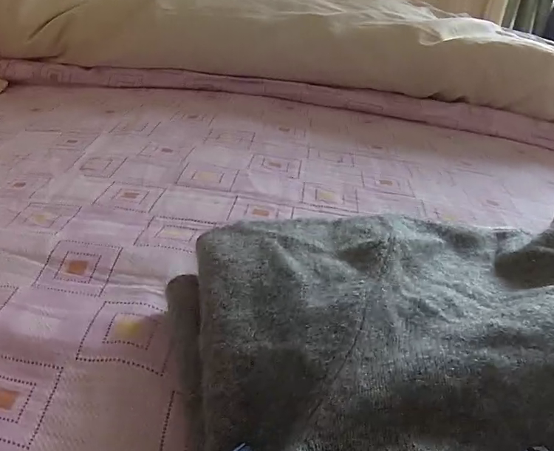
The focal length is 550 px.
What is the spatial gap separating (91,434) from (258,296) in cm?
7.3

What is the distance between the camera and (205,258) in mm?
193

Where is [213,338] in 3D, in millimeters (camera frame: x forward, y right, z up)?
(166, -20, -34)

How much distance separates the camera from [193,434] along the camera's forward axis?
0.170 meters

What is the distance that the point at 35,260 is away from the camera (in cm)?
25.5

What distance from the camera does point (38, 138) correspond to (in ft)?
1.357

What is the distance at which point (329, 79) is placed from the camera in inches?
22.15

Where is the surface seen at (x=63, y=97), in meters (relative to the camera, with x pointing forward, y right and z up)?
(0.520, -0.218, 0.135)

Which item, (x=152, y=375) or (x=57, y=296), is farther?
(x=57, y=296)

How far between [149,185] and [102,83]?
0.894 ft

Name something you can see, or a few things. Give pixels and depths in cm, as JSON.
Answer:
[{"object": "grey knit garment", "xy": [439, 341], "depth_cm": 16.4}, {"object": "pink patterned bedsheet", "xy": [24, 252], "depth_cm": 26.1}, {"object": "cream duvet", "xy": [262, 8], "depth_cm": 56.9}]

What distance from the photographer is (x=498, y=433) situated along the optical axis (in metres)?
0.138

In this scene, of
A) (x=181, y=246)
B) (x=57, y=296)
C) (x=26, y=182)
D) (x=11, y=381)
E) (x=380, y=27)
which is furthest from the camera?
(x=380, y=27)

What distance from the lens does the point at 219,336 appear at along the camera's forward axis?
166mm

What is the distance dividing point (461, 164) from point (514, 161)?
0.080 meters

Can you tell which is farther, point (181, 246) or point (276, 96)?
point (276, 96)

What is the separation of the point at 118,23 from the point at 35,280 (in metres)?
0.394

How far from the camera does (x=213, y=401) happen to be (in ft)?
0.498
